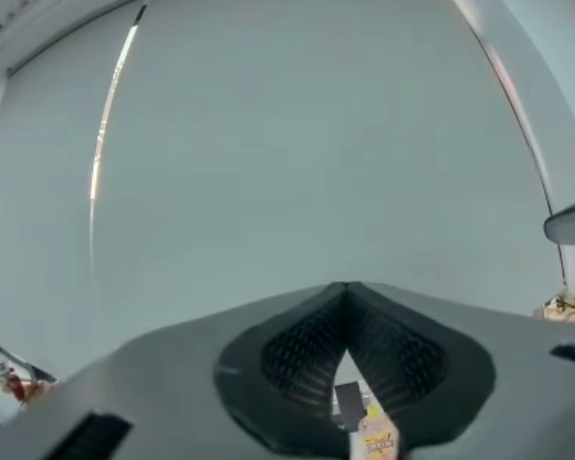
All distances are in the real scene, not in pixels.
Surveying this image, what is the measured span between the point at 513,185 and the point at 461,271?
39.1cm

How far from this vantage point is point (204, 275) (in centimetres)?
74.0

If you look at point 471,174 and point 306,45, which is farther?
point 306,45

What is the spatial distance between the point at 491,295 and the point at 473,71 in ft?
2.987

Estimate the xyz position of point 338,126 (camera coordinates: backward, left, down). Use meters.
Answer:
(-0.690, -0.162, -0.340)

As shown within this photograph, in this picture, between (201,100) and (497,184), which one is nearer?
(497,184)

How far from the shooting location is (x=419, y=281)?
24.81 inches

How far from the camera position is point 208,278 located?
737 millimetres

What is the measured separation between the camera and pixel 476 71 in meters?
0.604

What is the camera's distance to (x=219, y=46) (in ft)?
2.582

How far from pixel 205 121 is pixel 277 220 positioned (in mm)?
448

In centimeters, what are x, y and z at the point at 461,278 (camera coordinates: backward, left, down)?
(-60.9, -52.6, 18.3)

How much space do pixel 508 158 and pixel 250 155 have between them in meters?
0.955

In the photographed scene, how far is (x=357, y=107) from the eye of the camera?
682 mm

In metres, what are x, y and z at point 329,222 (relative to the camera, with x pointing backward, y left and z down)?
(-0.682, -0.123, -0.020)

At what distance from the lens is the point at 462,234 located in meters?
0.612

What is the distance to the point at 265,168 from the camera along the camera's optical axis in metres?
0.723

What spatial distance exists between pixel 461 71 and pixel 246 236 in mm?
1053

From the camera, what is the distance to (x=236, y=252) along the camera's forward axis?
72.5 centimetres

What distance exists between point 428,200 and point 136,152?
1065mm
